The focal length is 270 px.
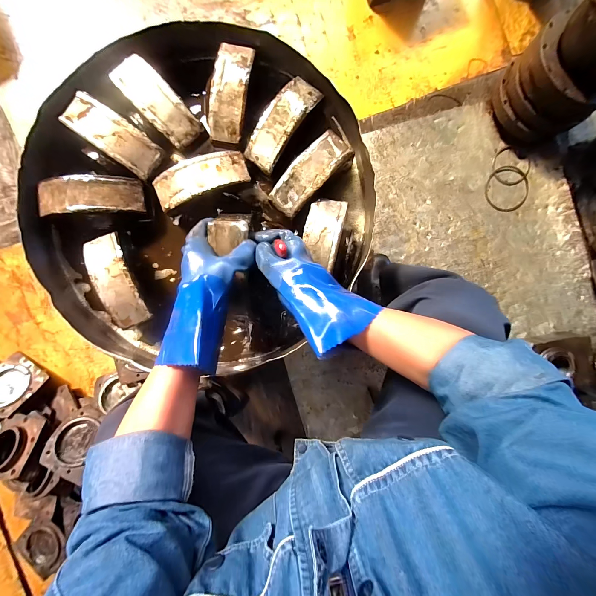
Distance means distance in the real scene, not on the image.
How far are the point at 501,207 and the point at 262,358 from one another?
85.4 centimetres

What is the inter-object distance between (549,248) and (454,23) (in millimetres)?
789

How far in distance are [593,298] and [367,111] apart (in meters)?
0.877

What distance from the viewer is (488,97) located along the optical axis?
2.636ft

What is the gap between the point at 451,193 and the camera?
0.824 meters

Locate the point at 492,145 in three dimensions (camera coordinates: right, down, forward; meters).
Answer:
(0.596, -0.467, 0.816)

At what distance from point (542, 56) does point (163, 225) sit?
1.004m

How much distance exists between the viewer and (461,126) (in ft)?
2.651

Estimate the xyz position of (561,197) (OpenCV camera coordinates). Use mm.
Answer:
(780, -297, 789)

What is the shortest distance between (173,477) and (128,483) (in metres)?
0.043

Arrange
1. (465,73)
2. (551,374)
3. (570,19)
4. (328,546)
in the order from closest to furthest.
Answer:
(328,546)
(551,374)
(570,19)
(465,73)

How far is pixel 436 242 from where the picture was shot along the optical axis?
82.6 cm

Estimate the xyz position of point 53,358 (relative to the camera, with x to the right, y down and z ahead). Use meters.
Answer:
(-0.777, 0.193, 0.848)

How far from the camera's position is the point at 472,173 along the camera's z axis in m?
0.821

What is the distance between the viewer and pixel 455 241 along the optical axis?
0.822 meters

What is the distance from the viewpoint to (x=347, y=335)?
30.3 cm

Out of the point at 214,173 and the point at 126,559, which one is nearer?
the point at 126,559

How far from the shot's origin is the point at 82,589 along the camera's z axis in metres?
0.198

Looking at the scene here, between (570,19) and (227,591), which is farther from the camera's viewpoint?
(570,19)

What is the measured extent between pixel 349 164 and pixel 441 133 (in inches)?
21.53

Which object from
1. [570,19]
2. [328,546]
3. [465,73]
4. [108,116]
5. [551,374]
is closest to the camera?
[328,546]

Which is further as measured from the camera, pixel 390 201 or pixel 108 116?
pixel 390 201

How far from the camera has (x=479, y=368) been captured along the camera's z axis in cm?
25.8
